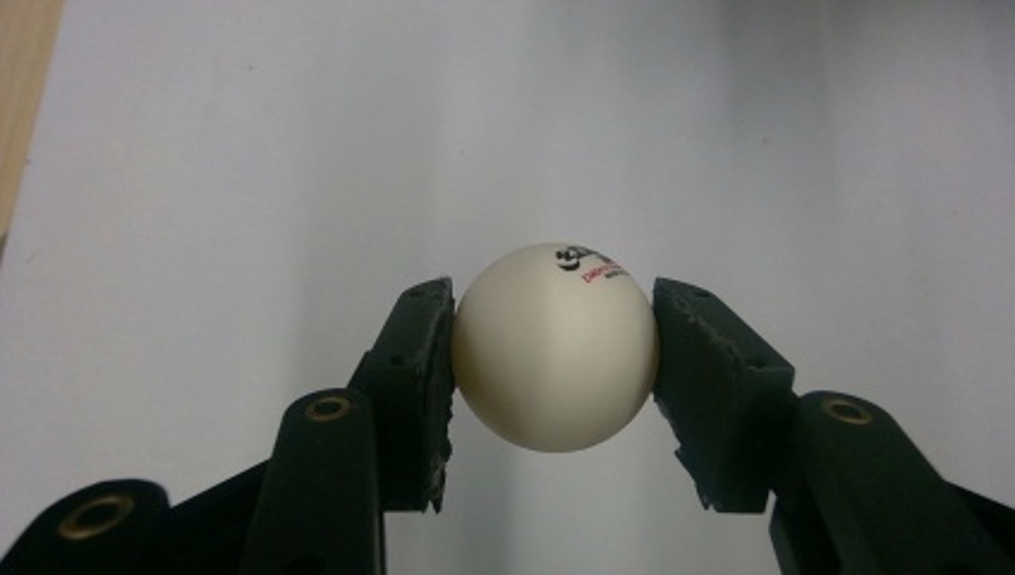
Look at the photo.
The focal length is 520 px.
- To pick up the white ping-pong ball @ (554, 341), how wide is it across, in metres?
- 0.032 m.
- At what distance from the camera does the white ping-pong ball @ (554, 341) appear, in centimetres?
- 7.5 cm.
